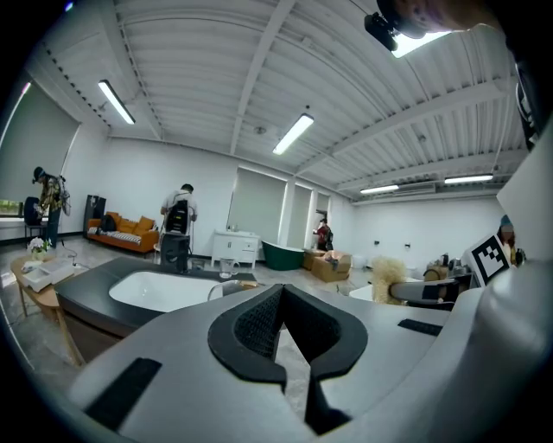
**Question:** closer to camera: the lid at (229, 290) or the point at (331, 136)?
**Answer:** The lid at (229, 290).

**Question:** how far away is the point at (265, 219) from the camera in this shot
**Answer:** 3.77 m.

**Question:** Quick check: how far is the lid at (229, 290) from the point at (331, 136)?
**Answer:** 2.81 m.

